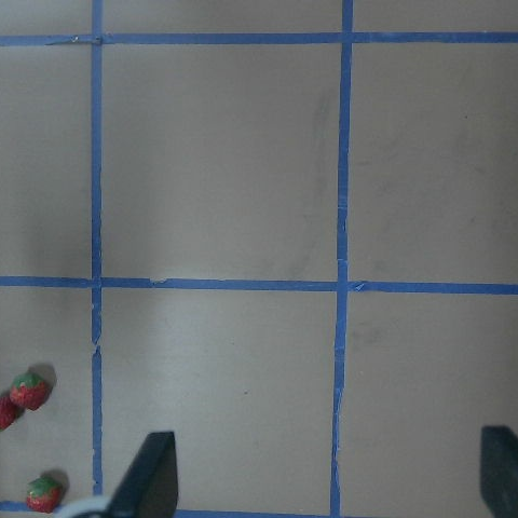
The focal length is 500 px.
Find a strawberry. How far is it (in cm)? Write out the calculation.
Pixel: (30, 391)
Opposite edges: (13, 383), (45, 399)
Apparent size = sqrt((45 - 13)**2 + (399 - 383)**2) = 36 px
Real size ~ 3.3 cm
Distance = focal length * real size / apparent size = 500 * 3.3 / 36 = 45.8 cm
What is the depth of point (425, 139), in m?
0.475
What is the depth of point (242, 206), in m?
0.486
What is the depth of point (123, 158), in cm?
48.8
